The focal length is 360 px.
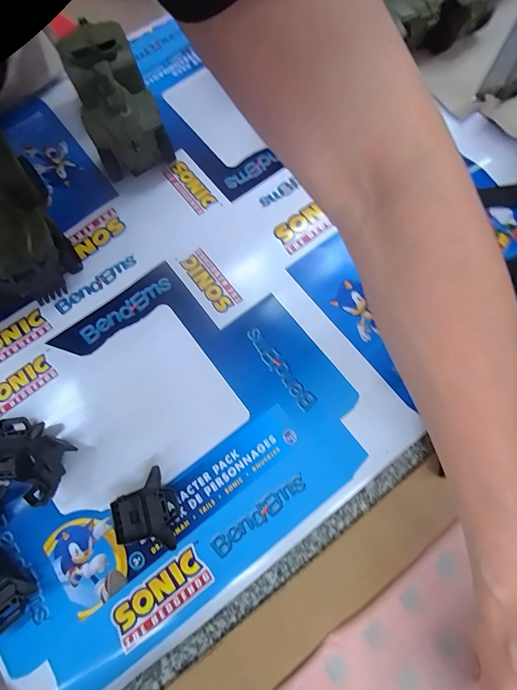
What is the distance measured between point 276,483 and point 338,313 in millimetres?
182

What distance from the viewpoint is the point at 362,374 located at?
36.5 cm

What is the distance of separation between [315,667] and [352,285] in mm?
340

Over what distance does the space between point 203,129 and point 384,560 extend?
0.511m

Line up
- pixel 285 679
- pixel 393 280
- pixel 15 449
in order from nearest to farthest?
pixel 393 280 → pixel 285 679 → pixel 15 449

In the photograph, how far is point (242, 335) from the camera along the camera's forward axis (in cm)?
38.2

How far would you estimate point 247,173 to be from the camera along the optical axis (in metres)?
0.436

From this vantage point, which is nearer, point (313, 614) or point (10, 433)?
point (313, 614)

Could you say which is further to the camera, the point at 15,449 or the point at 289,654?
the point at 15,449

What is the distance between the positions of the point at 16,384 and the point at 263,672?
13.56 inches

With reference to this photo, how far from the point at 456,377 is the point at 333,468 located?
0.644 ft

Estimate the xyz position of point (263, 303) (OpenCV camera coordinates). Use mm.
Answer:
(5, -45, 391)

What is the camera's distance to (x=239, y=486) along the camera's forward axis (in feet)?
1.117

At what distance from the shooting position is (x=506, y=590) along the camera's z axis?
7.43 inches

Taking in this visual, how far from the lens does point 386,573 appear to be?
303 millimetres

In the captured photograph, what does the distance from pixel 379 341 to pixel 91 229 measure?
0.344 m

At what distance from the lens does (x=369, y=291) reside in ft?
0.680

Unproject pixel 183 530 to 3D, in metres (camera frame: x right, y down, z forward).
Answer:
(-0.068, 0.167, 0.329)

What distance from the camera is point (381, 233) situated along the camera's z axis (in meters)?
0.179

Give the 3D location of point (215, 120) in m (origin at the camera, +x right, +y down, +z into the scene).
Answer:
(-0.054, -0.281, 0.456)

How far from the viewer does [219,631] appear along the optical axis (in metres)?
0.307

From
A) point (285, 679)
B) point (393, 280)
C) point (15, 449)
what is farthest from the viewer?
point (15, 449)

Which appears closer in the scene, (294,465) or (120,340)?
(294,465)
